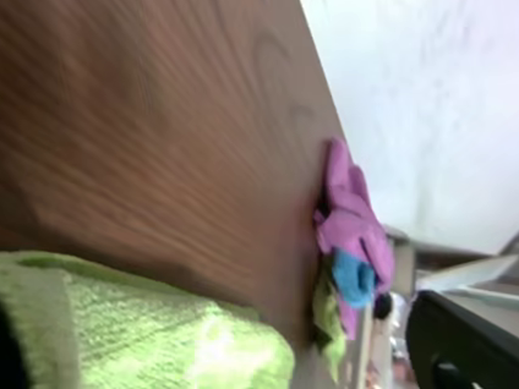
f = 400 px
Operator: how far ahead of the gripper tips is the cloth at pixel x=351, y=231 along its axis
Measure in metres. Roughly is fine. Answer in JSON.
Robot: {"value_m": 0.32}
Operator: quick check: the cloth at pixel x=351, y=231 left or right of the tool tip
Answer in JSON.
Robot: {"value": "right"}
